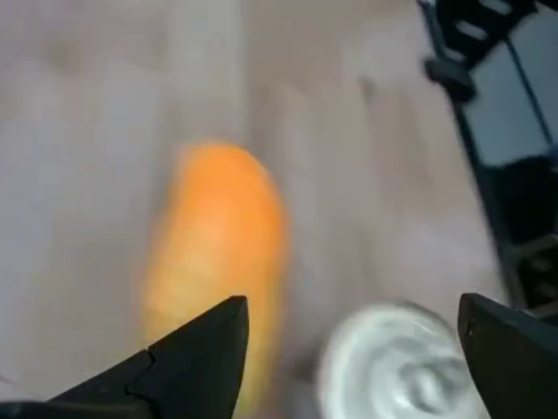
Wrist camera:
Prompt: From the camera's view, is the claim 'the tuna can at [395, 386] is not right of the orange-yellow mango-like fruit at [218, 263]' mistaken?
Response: yes

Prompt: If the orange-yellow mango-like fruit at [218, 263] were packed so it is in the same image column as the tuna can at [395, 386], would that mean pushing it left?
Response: no

